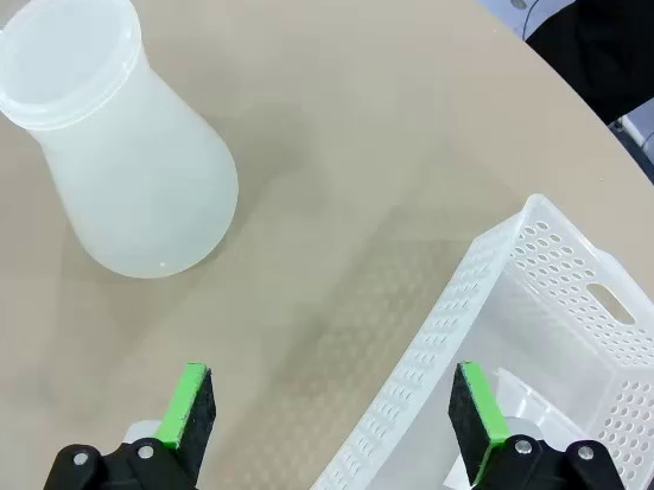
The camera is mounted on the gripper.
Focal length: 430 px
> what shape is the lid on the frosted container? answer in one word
round
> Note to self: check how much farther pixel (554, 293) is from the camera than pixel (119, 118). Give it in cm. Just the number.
17.7
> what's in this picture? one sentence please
a gripper with green-tipped black fingers is over a beige table holding a frosted white container and a white plastic basket with holes in its sides.
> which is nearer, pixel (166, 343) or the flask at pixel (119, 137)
flask at pixel (119, 137)
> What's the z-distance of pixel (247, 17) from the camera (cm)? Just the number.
28.4
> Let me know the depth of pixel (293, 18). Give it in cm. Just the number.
29.0
